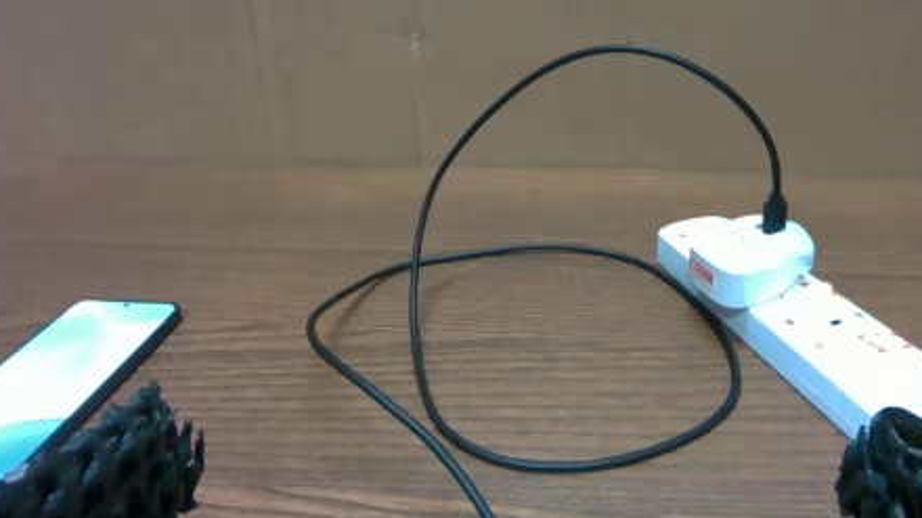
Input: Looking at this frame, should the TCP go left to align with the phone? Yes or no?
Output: Yes.
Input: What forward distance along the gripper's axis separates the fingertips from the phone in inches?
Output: Roughly 8.5 inches.
